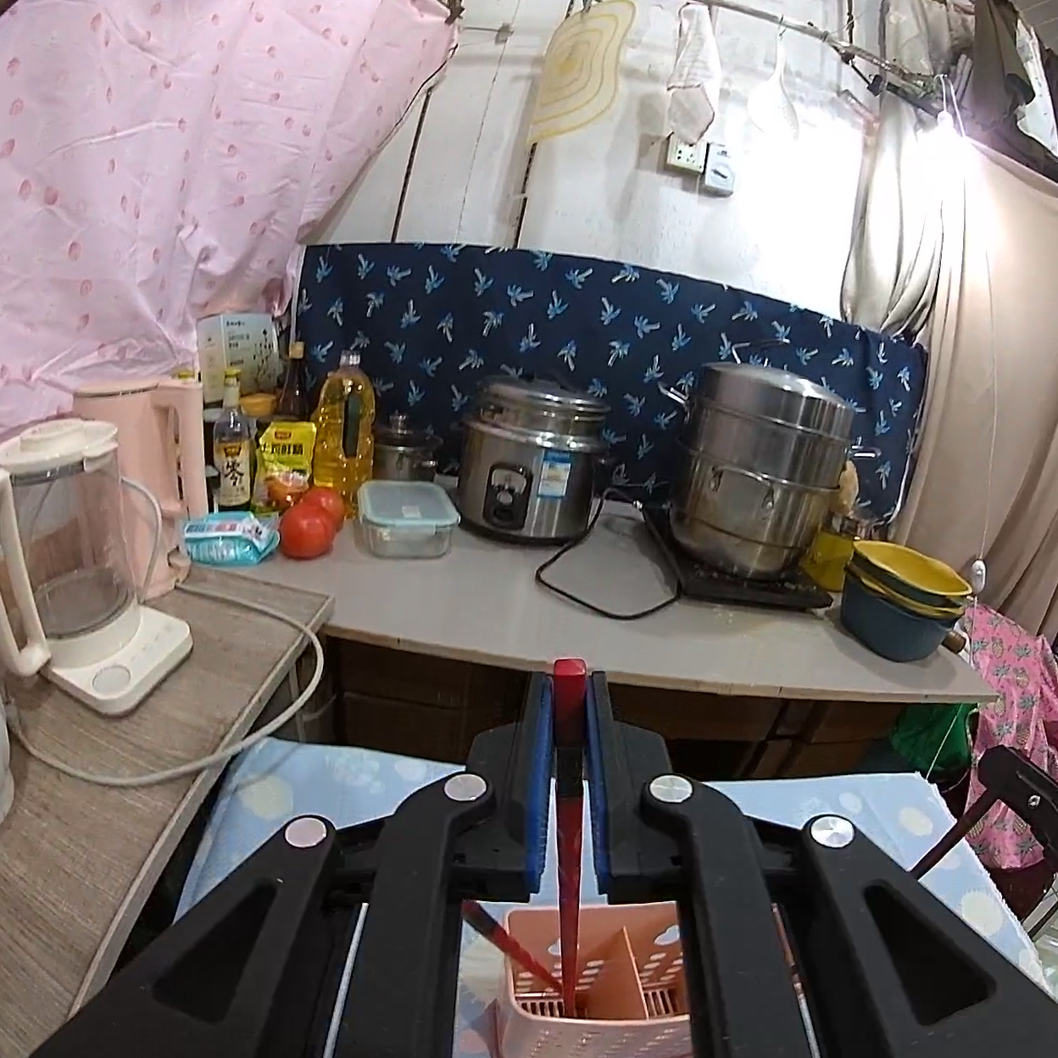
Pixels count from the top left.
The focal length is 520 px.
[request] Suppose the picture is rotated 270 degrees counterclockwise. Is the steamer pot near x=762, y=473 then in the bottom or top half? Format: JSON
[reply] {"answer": "bottom"}
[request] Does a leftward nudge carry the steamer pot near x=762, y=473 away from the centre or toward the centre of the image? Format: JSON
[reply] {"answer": "toward the centre"}
